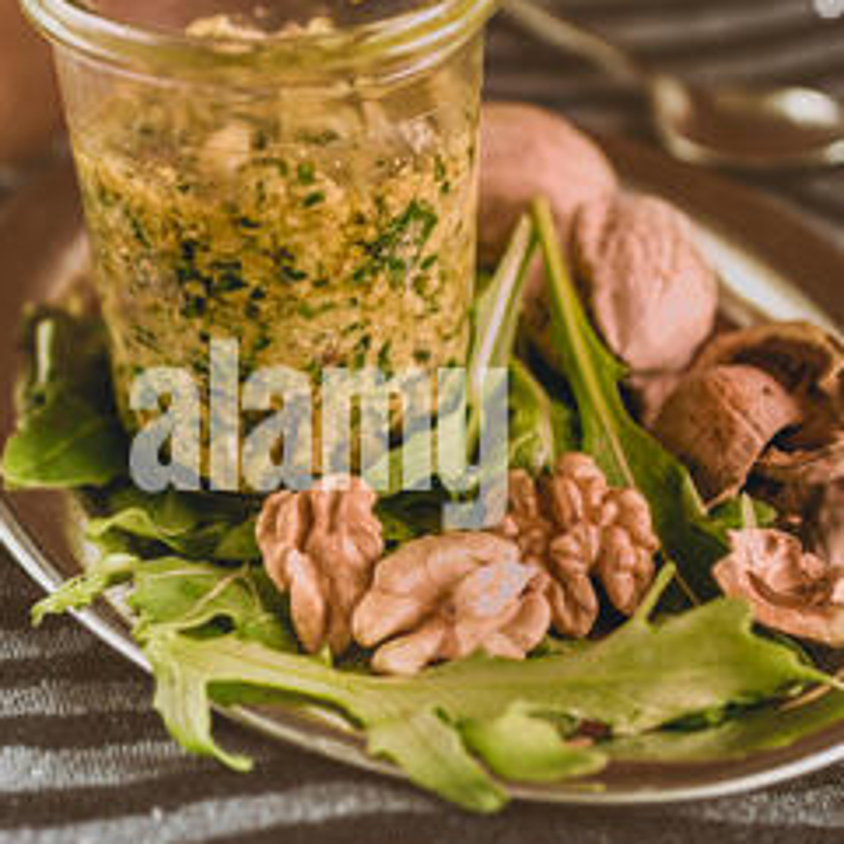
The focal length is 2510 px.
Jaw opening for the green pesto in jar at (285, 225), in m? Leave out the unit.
0.055
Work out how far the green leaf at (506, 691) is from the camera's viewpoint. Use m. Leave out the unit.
0.345
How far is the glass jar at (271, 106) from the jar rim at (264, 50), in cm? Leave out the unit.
1.2
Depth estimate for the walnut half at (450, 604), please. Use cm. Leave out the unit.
35.5
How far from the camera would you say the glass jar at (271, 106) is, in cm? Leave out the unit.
35.1
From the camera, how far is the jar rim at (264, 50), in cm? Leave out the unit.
34.1
